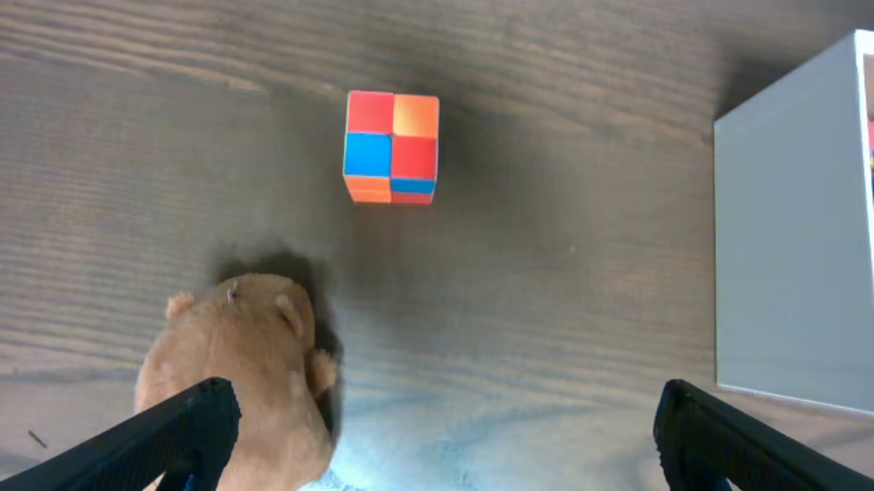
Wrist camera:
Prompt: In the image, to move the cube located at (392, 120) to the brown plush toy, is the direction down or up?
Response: down

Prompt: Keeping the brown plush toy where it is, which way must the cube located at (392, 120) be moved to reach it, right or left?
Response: left

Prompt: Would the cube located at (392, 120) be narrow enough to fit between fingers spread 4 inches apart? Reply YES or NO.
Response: YES

